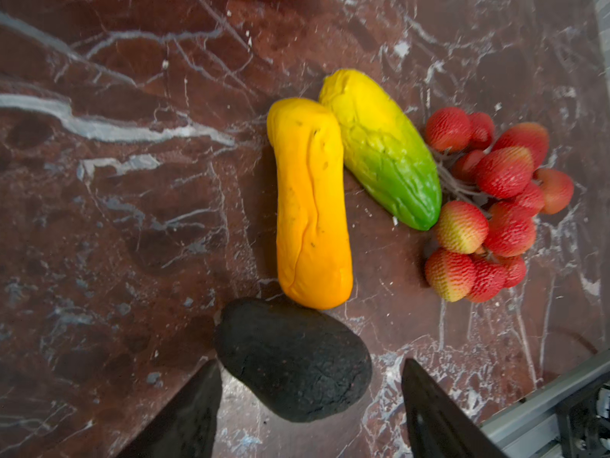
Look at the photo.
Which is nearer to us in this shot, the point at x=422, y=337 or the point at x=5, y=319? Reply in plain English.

Between the point at x=5, y=319 and the point at x=422, y=337, the nearer to the camera turns out to be the point at x=5, y=319.

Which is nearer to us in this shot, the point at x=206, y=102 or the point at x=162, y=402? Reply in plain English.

Between the point at x=162, y=402 and the point at x=206, y=102, the nearer to the camera turns out to be the point at x=162, y=402.

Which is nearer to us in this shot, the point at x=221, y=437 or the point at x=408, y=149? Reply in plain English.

Between the point at x=408, y=149 and the point at x=221, y=437, the nearer to the camera turns out to be the point at x=221, y=437.

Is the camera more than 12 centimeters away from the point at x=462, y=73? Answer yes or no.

yes

